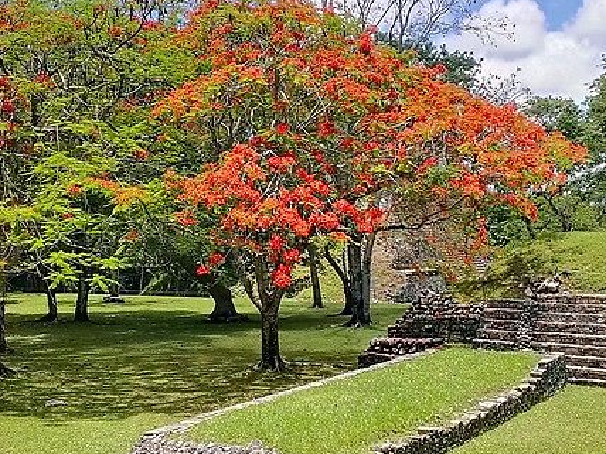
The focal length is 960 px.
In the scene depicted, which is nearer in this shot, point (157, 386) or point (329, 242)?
point (157, 386)

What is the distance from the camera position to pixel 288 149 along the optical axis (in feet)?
54.6

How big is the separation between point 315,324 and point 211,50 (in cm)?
1134

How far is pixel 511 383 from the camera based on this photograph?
14.2 meters

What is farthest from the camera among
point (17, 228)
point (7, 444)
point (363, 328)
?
point (363, 328)

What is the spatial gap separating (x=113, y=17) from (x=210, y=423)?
29.3 ft

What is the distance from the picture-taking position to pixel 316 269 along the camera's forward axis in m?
31.9

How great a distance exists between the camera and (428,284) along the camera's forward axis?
1011 inches

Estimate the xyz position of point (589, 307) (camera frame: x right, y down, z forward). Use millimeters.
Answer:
(5369, 1511, 17810)

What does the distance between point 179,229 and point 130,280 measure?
2421 cm

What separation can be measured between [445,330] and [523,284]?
6.62 feet

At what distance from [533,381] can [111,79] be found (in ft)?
29.5

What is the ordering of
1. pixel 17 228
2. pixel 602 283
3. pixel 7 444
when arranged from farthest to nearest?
pixel 602 283
pixel 17 228
pixel 7 444

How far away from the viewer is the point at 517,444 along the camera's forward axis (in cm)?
1161

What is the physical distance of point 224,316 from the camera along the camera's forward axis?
28241 millimetres

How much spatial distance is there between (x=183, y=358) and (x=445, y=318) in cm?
570

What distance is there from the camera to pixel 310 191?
1540 centimetres

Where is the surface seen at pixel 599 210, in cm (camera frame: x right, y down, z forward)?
(949, -54, 3044)

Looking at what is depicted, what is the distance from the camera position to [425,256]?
2891 cm

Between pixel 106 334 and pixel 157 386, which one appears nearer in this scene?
pixel 157 386

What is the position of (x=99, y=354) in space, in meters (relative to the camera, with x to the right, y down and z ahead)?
(-4.47, 2.81, 21.29)

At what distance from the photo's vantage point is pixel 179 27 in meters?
17.9
